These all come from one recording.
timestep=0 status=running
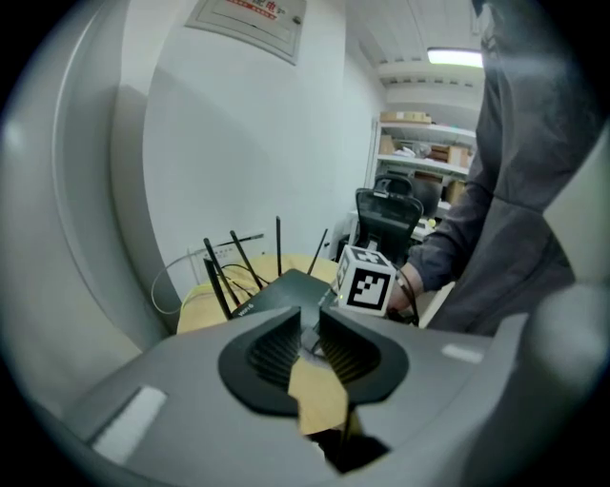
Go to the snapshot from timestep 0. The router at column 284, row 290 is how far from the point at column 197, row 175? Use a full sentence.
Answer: A straight line from the point at column 197, row 175 to the router at column 284, row 290 would be 17.5 inches long.
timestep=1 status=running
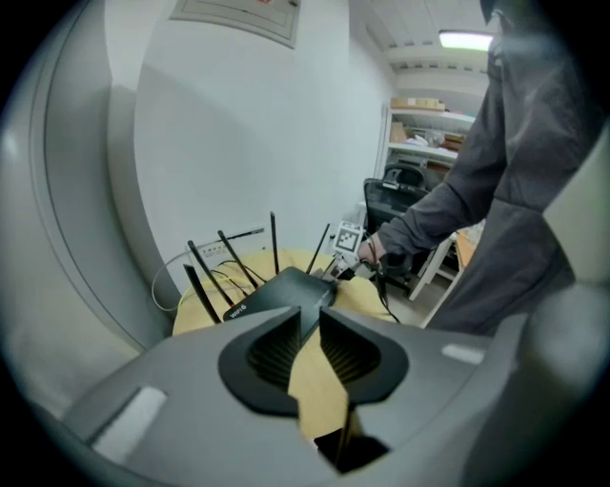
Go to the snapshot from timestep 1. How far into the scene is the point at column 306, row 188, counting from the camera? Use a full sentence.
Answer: From the lens, the point at column 306, row 188 is about 28.4 inches away.
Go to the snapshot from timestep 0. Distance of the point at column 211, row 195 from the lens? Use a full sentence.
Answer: The distance between the camera and the point at column 211, row 195 comes out to 16.6 inches.
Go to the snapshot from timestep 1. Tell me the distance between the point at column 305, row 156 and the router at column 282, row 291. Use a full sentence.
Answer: Going straight from the point at column 305, row 156 to the router at column 282, row 291 covers 24.2 inches.
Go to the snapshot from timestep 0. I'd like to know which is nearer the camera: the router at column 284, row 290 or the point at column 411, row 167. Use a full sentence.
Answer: Of the two, the router at column 284, row 290 and the point at column 411, row 167, the one nearest the camera is the router at column 284, row 290.
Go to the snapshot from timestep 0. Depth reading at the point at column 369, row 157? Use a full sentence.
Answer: Looking through the camera, the point at column 369, row 157 is about 56.3 inches away.
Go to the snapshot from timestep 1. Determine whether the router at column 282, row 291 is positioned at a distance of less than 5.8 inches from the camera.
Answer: no
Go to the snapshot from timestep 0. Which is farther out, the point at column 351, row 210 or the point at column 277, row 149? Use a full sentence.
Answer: Comparing how far the point at column 351, row 210 and the point at column 277, row 149 are from the camera, the farther is the point at column 351, row 210.
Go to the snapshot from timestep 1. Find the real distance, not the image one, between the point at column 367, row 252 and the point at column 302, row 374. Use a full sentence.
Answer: The actual distance between the point at column 367, row 252 and the point at column 302, row 374 is close to 12.5 inches.
